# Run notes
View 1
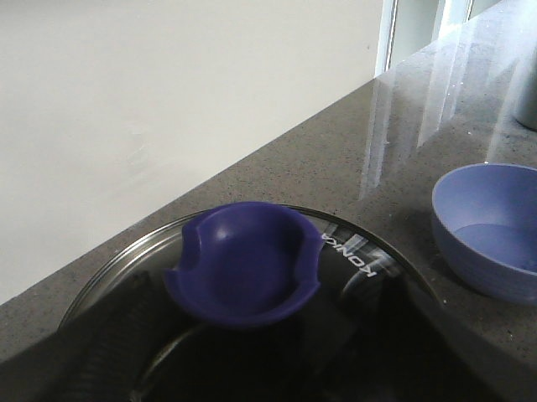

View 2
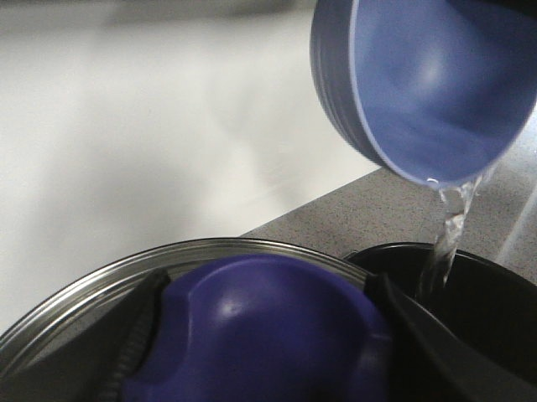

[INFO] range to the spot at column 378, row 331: 97 mm
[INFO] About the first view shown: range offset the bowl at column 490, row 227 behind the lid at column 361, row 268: 220 mm
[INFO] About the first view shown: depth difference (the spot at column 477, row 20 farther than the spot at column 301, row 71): 428 mm
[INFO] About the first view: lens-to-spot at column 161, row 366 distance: 178 mm
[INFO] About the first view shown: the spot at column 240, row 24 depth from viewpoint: 461 mm
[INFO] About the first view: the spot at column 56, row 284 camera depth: 391 mm
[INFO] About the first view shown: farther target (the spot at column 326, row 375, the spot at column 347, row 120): The spot at column 347, row 120
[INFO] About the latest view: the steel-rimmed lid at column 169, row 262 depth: 168 mm
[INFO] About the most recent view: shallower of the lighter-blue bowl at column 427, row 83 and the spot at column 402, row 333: The spot at column 402, row 333
